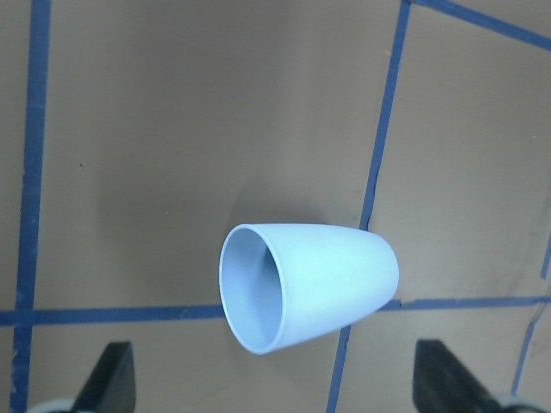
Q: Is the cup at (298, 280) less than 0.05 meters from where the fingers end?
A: No
